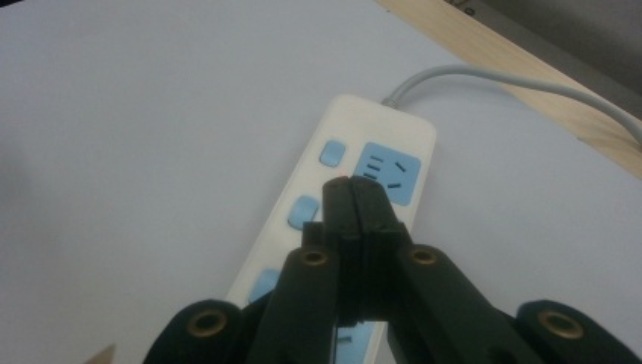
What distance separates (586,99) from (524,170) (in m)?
0.10

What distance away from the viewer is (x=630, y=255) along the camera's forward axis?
8.10 inches

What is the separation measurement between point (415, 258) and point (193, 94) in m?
0.23

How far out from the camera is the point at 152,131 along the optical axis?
0.750 ft

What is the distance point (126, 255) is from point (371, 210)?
0.518ft

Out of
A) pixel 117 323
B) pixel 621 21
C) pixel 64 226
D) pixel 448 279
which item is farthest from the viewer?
pixel 621 21

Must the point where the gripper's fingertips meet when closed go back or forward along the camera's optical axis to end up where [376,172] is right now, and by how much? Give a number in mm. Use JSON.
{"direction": "forward", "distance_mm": 76}

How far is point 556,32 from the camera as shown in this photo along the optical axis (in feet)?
5.17

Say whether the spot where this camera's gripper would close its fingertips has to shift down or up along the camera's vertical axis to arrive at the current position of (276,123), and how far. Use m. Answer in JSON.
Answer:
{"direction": "up", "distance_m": 0.049}

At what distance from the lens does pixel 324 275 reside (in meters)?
0.07

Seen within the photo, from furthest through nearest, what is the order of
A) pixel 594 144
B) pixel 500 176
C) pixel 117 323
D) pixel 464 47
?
pixel 464 47, pixel 594 144, pixel 500 176, pixel 117 323

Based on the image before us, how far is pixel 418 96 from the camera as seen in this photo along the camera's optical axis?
264 millimetres

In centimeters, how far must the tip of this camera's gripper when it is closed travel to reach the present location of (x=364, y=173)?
7.7

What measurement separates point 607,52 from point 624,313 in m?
1.89

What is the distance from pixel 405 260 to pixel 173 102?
227mm

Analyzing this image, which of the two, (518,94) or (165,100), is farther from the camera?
(518,94)

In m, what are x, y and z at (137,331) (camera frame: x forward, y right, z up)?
(0.165, -0.093, -0.076)

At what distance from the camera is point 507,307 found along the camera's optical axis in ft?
0.60

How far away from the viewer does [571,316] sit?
0.188 ft

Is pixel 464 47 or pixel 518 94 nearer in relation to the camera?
pixel 518 94

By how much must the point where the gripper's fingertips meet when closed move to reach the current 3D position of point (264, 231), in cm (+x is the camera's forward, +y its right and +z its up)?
(5.4, -3.7, -1.8)

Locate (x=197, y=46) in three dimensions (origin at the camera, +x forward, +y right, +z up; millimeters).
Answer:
(276, -103, 114)

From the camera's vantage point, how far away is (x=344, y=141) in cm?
19.8

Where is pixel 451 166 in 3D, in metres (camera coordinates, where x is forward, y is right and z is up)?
(0.231, 0.093, 0.011)

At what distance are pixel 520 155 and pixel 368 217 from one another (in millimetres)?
206

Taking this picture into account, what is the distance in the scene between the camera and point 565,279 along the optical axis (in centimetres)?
19.5

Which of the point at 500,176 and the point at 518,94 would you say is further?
the point at 518,94
